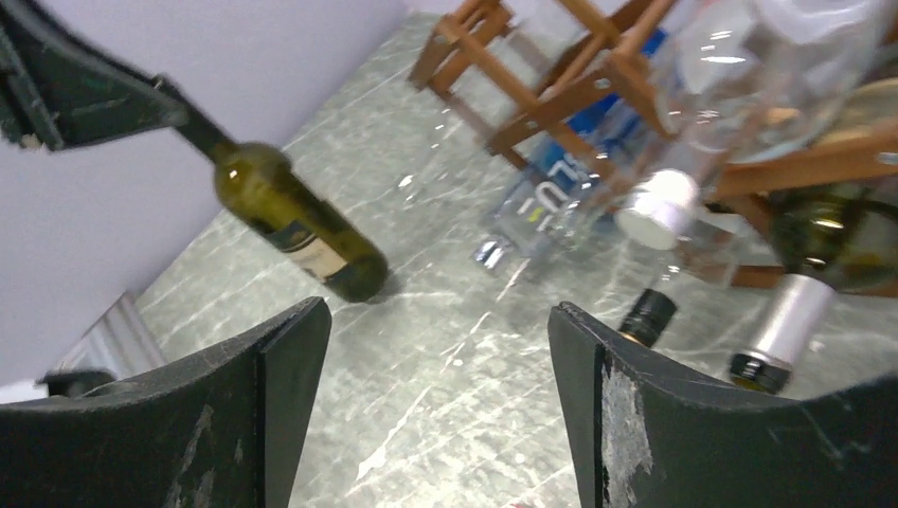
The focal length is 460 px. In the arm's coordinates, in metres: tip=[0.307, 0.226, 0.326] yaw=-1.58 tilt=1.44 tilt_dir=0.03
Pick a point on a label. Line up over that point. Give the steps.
Label: pixel (309, 253)
Spot straight below the gripper: (573, 453)
Offset right in the picture ≈ -0.216 m
Offset up in the picture ≈ 0.176 m
Picture right, in the arm's axes = (cos(yaw), sin(yaw)) = (cos(-1.58), sin(-1.58)) = (-0.009, -1.000)
Picture up, in the arm's axes = (-sin(yaw), cos(yaw)) = (1.000, -0.009)
Move = offset right · picture right + offset up · picture up = -0.216 · (-0.009, -1.000) + 0.176 · (1.000, -0.009) = (0.178, 0.214) m
New position = tip + move = (0.307, 0.226) + (0.178, 0.214) = (0.485, 0.440) m
Length of the move = √(0.178² + 0.214²) = 0.278 m
Lined up before the move (within 0.02 m)? 0.278 ≥ 0.02, so no
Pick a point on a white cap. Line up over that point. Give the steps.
White cap: pixel (656, 214)
Spot straight below the gripper: (573, 453)
Offset right in the picture ≈ 0.082 m
Offset up in the picture ≈ 0.070 m
Picture right, in the arm's axes = (cos(yaw), sin(yaw)) = (cos(-1.58), sin(-1.58)) = (-0.009, -1.000)
Picture up, in the arm's axes = (-sin(yaw), cos(yaw)) = (1.000, -0.009)
Move = offset right · picture right + offset up · picture up = 0.082 · (-0.009, -1.000) + 0.070 · (1.000, -0.009) = (0.069, -0.083) m
New position = tip + move = (0.307, 0.226) + (0.069, -0.083) = (0.376, 0.143) m
Length of the move = √(0.069² + (-0.083)²) = 0.108 m
Lined up before the move (within 0.02 m)? 0.108 ≥ 0.02, so no
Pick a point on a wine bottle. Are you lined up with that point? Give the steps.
Wine bottle: pixel (269, 200)
Spot straight below the gripper: (573, 453)
Offset right in the picture ≈ -0.214 m
Offset up in the picture ≈ 0.192 m
Picture right, in the arm's axes = (cos(yaw), sin(yaw)) = (cos(-1.58), sin(-1.58)) = (-0.009, -1.000)
Picture up, in the arm's axes = (-sin(yaw), cos(yaw)) = (1.000, -0.009)
Move = offset right · picture right + offset up · picture up = -0.214 · (-0.009, -1.000) + 0.192 · (1.000, -0.009) = (0.194, 0.212) m
New position = tip + move = (0.307, 0.226) + (0.194, 0.212) = (0.501, 0.438) m
Length of the move = √(0.194² + 0.212²) = 0.287 m
Lined up (within 0.02 m)? 0.287 ≥ 0.02, so no
